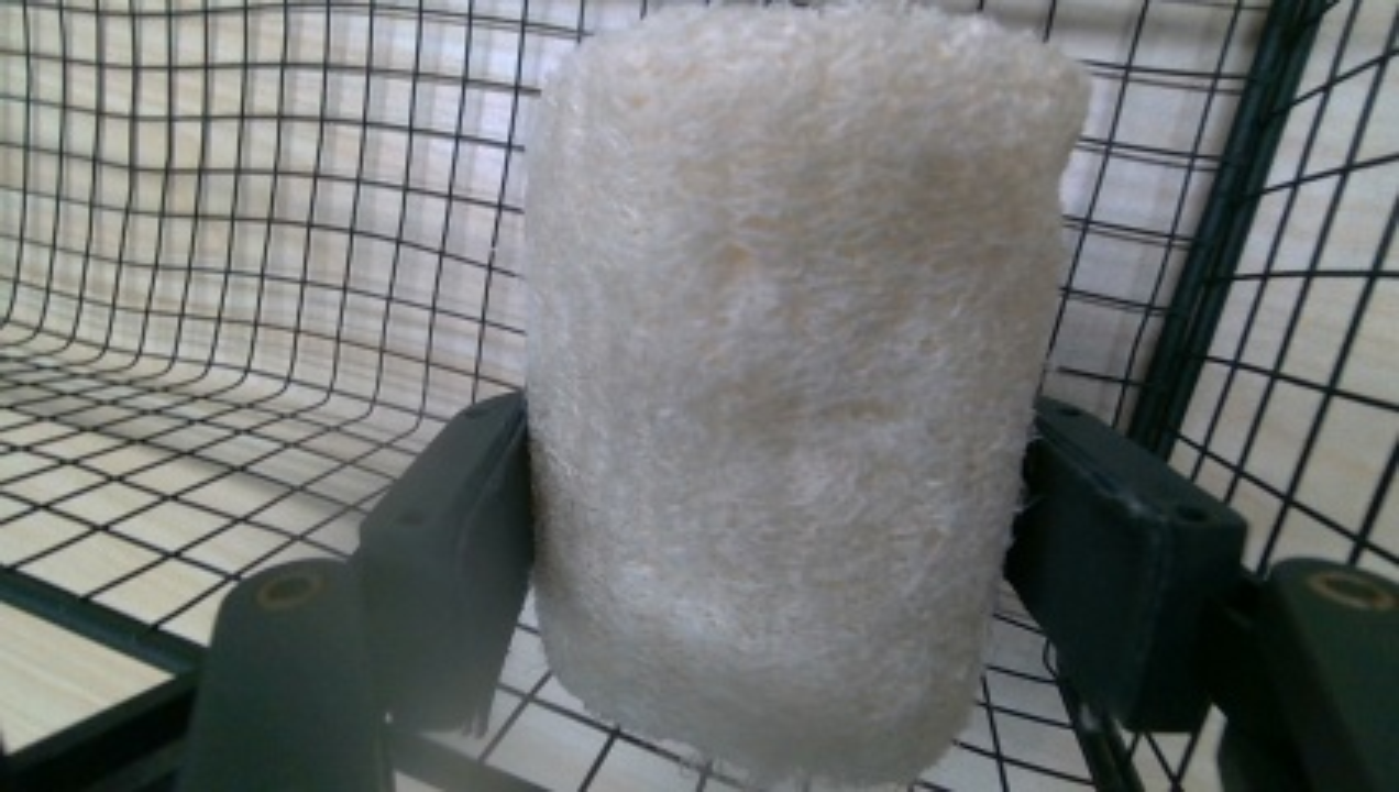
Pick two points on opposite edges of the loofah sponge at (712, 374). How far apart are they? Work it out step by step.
Physical span: about 5.1 cm
Endpoints: (531, 345), (1026, 424)
Span in the image = sqrt((1026 - 531)^2 + (424 - 345)^2) = 501 px
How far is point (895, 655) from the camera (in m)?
0.074
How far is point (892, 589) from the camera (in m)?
0.072
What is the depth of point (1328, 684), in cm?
5.2
